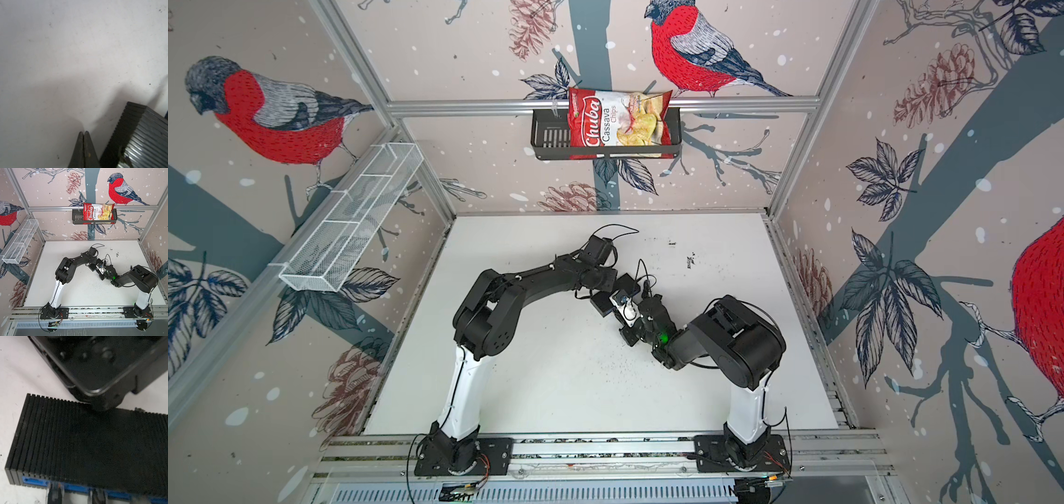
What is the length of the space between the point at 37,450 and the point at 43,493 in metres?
0.032

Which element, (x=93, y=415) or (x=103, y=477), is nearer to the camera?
(x=103, y=477)

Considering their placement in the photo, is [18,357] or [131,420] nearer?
[131,420]

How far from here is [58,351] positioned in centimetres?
8.4

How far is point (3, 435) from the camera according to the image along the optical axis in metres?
0.127

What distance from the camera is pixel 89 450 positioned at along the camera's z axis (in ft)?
0.379

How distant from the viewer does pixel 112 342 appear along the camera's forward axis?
0.076 metres

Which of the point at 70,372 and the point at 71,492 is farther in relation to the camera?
the point at 71,492

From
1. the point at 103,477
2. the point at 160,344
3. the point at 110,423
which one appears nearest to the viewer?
the point at 160,344

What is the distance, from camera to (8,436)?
128 mm

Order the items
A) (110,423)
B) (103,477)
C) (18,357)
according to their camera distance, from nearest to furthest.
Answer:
(103,477) < (110,423) < (18,357)

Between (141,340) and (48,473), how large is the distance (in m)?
0.082

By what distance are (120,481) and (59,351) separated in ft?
0.277

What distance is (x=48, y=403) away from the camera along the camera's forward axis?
13.1 centimetres

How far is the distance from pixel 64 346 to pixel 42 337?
0.82 inches

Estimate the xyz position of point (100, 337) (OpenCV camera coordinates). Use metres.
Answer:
(0.007, -0.036, 0.079)

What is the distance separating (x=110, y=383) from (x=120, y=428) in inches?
2.82

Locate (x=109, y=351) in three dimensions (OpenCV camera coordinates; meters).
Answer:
(0.010, -0.028, 0.075)

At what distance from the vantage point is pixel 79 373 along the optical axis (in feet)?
0.244

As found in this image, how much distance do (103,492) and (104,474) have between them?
0.011 metres

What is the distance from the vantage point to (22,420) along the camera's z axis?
11.6 centimetres

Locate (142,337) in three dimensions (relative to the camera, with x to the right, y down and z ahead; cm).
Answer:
(2.3, -3.2, 7.4)

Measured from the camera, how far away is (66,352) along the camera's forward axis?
0.081 metres
